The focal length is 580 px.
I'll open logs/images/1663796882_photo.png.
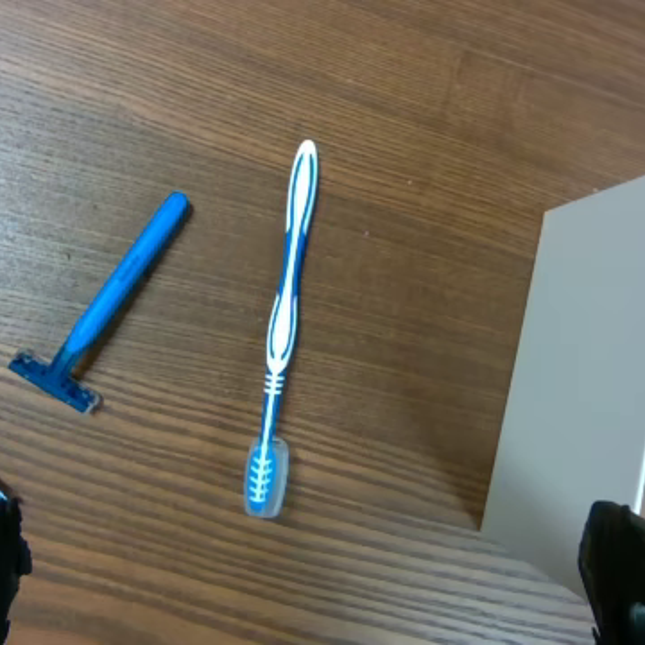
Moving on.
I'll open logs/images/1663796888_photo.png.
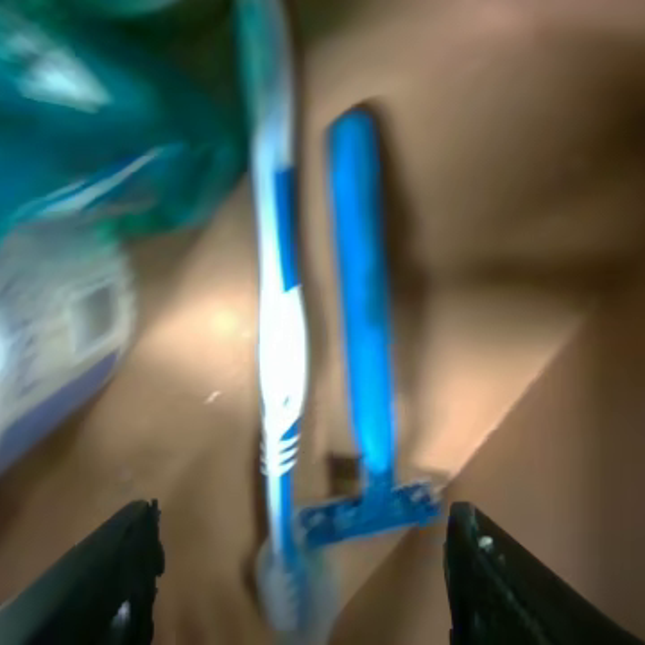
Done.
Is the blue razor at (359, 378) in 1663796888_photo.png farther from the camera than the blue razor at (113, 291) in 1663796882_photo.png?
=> No
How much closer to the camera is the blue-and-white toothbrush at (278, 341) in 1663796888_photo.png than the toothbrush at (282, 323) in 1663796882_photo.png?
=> 12.2 cm
